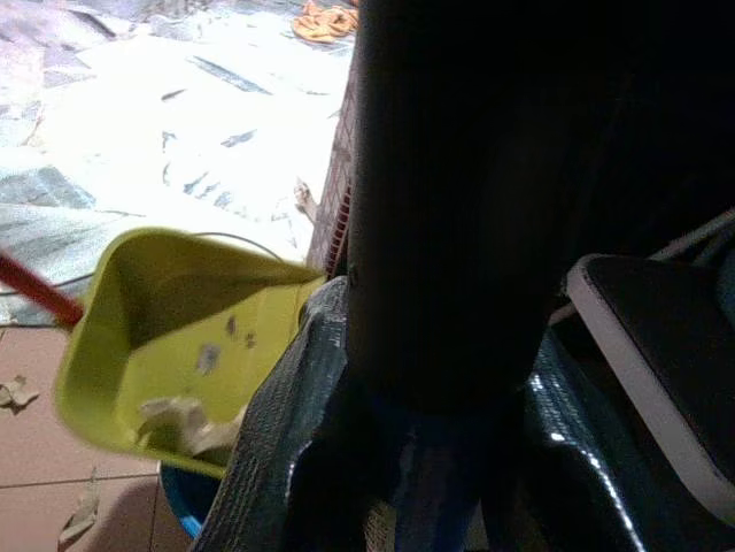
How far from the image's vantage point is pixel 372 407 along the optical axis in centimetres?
6.2

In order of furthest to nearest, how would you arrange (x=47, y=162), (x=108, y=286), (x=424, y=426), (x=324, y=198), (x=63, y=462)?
(x=47, y=162)
(x=324, y=198)
(x=63, y=462)
(x=108, y=286)
(x=424, y=426)

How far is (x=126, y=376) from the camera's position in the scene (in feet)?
1.662

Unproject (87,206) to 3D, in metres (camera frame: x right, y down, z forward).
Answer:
(-0.620, -0.133, 1.035)

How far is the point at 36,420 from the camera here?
73.2 centimetres

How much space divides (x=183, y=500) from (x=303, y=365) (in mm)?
578

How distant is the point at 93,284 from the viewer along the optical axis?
468 millimetres

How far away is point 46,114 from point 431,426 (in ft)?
4.845

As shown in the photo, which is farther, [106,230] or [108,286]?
[106,230]

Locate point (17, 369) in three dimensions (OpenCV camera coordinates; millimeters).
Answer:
(-579, 170, 773)

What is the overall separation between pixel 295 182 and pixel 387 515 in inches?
48.25

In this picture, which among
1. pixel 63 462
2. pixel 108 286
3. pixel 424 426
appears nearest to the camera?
pixel 424 426

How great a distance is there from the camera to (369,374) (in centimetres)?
6.0

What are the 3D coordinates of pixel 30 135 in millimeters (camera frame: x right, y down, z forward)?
(-822, -320, 1142)

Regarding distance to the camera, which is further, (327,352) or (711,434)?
(711,434)

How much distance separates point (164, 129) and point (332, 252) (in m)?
0.741

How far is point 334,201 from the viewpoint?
2.750ft

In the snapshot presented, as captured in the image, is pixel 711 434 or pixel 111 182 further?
pixel 111 182

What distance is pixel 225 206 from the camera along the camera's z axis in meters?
1.132

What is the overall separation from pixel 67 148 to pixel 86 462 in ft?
2.577

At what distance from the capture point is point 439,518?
6.9cm

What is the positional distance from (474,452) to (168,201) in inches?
45.63

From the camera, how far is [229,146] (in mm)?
1290
